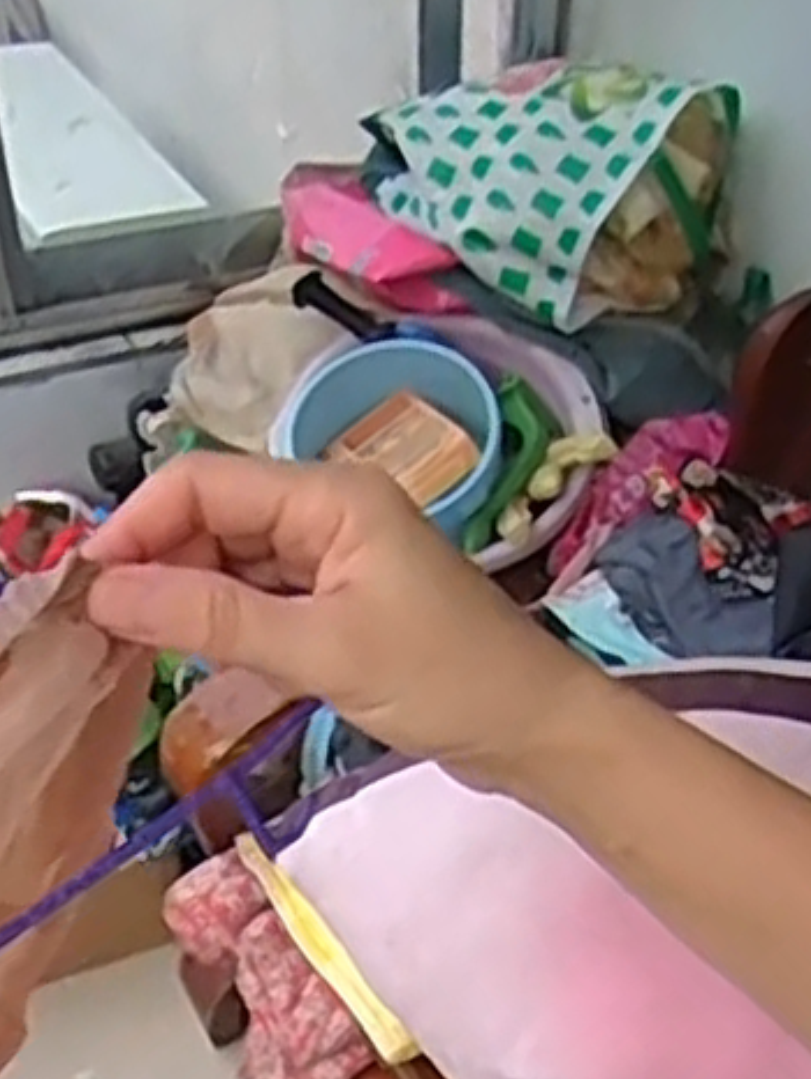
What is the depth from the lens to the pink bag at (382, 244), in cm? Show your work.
Edges: (293, 168), (458, 315)
True span across the line of sight ≈ 24.1 cm
Span in pixels = √((458 - 293)² + (315 - 168)²) = 221 px
Focal length ≈ 1400 px
Distance from the camera = focal length · true span / span in pixels = 1400 · 24.1 / 221 = 152.7 cm
